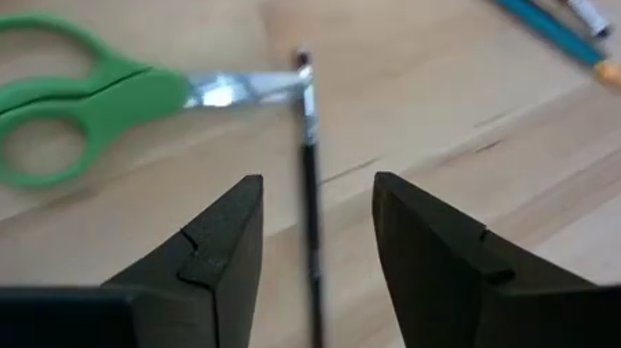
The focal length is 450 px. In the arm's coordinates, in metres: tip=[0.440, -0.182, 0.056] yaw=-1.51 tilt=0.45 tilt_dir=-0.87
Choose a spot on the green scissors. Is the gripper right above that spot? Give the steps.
Green scissors: at (62, 103)
Going straight down, the gripper lands at: (243, 149)
Offset right in the image: about -0.062 m
Offset up in the image: about 0.020 m
Image right, in the arm's axes = (cos(yaw), sin(yaw)) = (cos(-1.51), sin(-1.51)) = (0.061, -0.998)
Image up, in the arm's axes = (-sin(yaw), cos(yaw)) = (0.998, 0.061)
Move = offset right * image right + offset up * image up = -0.062 * (0.061, -0.998) + 0.020 * (0.998, 0.061) = (0.016, 0.063) m
Target = tip + move = (0.440, -0.182) + (0.016, 0.063) = (0.456, -0.119) m
Distance to move = sqrt(0.016^2 + 0.063^2) = 0.065 m
Lined up (within 0.02 m)? 0.065 >= 0.02, so no
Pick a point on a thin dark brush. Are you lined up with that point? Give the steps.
Thin dark brush: at (309, 185)
Going straight down, the gripper lands at: (243, 149)
Offset right in the image: about 0.028 m
Offset up in the image: about -0.017 m
Image right, in the arm's axes = (cos(yaw), sin(yaw)) = (cos(-1.51), sin(-1.51)) = (0.061, -0.998)
Image up, in the arm's axes = (-sin(yaw), cos(yaw)) = (0.998, 0.061)
Move = offset right * image right + offset up * image up = 0.028 * (0.061, -0.998) + (-0.017) * (0.998, 0.061) = (-0.015, -0.029) m
Target = tip + move = (0.440, -0.182) + (-0.015, -0.029) = (0.425, -0.211) m
Distance to move = sqrt((-0.015)^2 + (-0.029)^2) = 0.033 m
Lined up (within 0.02 m)? 0.033 >= 0.02, so no
